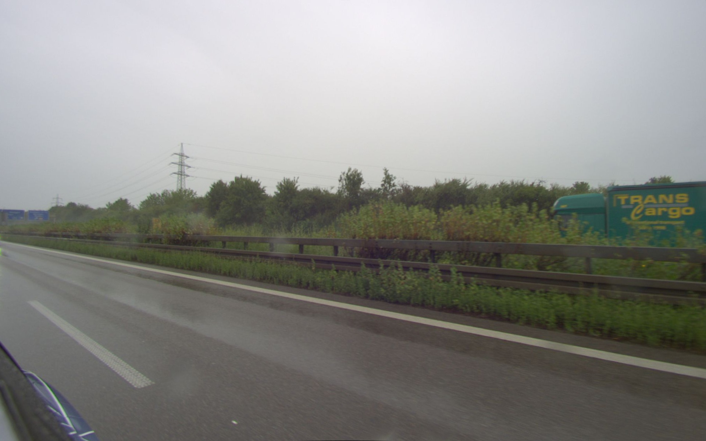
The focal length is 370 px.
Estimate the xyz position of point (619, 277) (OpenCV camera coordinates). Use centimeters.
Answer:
(376, 78, 506)

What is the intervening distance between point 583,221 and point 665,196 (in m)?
12.5

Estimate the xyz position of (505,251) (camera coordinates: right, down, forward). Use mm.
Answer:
(2772, 556, 6427)

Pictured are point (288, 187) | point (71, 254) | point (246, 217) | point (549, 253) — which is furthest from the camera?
point (246, 217)

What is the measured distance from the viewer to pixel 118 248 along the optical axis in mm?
17715

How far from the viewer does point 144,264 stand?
14.7 m

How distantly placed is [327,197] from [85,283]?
38.6 meters

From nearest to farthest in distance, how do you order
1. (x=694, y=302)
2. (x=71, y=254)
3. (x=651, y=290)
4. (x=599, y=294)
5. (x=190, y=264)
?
(x=694, y=302)
(x=651, y=290)
(x=599, y=294)
(x=190, y=264)
(x=71, y=254)

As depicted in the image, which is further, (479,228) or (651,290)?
(479,228)

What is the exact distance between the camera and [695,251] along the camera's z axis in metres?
4.65

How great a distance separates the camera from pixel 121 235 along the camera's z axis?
1918 cm

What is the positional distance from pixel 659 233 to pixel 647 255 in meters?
0.39

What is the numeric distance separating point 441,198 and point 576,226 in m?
31.0

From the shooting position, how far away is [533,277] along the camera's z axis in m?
5.82

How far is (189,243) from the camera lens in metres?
14.4

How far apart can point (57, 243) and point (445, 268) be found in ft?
96.8

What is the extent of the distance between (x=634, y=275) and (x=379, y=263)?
423 centimetres

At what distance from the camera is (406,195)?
4098 cm

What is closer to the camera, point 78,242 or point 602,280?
point 602,280

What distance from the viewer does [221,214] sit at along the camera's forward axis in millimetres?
63579

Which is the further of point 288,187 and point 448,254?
point 288,187

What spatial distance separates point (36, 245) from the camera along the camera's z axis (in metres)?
31.0

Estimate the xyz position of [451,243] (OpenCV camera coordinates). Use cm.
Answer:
(196, 44, 691)
